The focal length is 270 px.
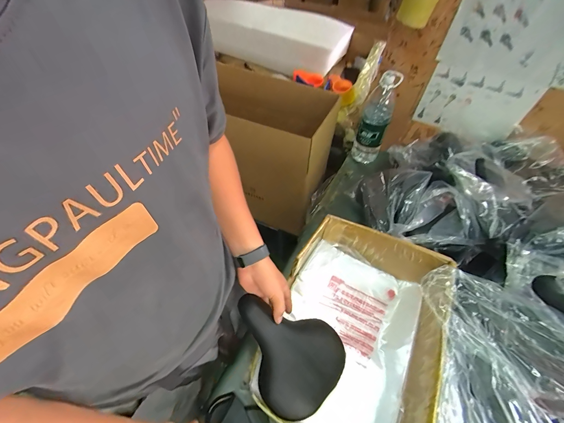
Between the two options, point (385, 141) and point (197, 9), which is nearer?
point (197, 9)

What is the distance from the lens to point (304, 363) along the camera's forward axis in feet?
1.698

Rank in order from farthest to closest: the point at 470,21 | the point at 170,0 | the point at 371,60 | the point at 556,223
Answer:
1. the point at 371,60
2. the point at 470,21
3. the point at 556,223
4. the point at 170,0

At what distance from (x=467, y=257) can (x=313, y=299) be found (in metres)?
0.440

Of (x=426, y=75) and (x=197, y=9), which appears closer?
(x=197, y=9)

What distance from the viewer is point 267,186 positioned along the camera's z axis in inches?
44.77

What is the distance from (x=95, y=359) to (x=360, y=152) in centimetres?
104.3

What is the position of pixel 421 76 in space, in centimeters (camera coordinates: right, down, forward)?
(47.8, -46.3, 93.1)

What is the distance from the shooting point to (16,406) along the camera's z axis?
1.047ft

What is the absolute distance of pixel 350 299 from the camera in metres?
0.703

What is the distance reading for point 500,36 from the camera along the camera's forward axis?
2.415 feet

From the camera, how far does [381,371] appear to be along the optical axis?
0.602 metres

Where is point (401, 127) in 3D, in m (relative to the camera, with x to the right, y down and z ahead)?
(0.457, -0.319, 1.039)

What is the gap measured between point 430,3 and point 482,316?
0.853 m

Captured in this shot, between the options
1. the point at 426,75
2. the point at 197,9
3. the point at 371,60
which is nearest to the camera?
the point at 197,9

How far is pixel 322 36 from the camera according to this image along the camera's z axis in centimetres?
121.0

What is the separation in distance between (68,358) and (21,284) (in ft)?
0.351

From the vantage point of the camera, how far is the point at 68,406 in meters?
0.362

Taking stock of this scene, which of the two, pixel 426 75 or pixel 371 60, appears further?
pixel 371 60

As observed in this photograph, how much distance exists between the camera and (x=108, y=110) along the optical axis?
18.4 cm

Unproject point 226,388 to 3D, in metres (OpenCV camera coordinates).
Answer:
(-0.127, 0.407, 0.625)

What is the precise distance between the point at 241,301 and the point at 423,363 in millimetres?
370

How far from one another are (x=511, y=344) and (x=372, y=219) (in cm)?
40.4
